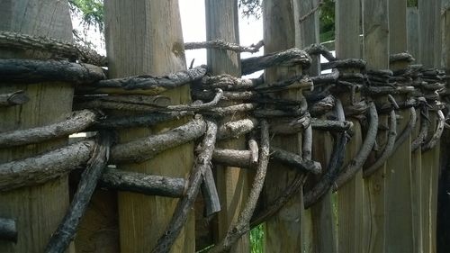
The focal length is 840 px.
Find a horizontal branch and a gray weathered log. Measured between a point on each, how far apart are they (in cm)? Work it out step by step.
Horizontal branch: pixel (146, 83), depth ≈ 138.3 cm
Gray weathered log: pixel (191, 191), depth ≈ 142.7 cm
Gap across the image ≈ 19.4 cm
Depth gap = 142.7 − 138.3 = 4.4 cm
Straight-line distance = √(gap across the image² + depth gap²) = √(19.4² + 4.4²) = 19.9 cm
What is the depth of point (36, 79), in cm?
125.2
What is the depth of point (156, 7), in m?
1.429
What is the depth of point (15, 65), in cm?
123.0
